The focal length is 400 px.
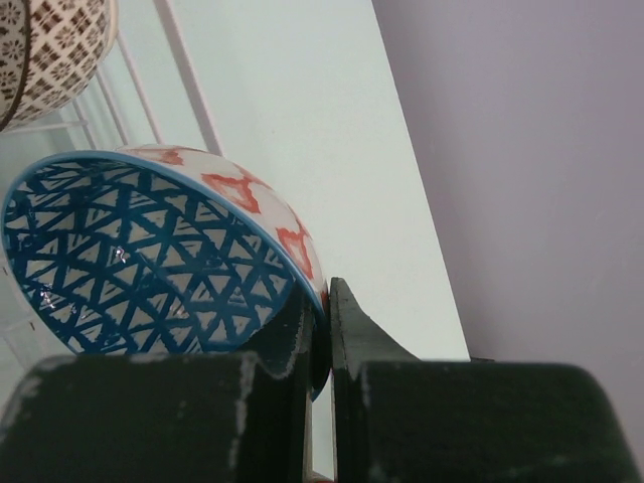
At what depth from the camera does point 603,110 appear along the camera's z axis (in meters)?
0.413

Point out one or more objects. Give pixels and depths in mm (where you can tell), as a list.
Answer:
- blue patterned bowl (151, 252): 178 mm
- cream-pink patterned bowl (50, 50)

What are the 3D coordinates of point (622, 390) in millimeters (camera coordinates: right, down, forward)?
(379, 188, 498)

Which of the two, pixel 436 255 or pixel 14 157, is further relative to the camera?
pixel 436 255

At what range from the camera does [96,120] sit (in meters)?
0.241

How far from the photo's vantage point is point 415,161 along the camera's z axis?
1.711 feet

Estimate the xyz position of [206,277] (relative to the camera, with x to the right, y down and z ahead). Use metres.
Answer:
(-0.055, 0.015, 0.181)

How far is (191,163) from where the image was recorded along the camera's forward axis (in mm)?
124

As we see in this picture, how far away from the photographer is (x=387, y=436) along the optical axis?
3.1 centimetres

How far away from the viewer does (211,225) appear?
17.3cm

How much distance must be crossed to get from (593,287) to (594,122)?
0.646 ft

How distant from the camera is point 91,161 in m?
0.134

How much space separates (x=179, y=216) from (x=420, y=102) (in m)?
0.443

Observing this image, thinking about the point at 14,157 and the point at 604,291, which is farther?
the point at 604,291

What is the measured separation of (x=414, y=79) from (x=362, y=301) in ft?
1.021

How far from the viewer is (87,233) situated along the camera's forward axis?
167 mm

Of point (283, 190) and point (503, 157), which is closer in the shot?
point (283, 190)

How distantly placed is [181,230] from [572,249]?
47.4 cm
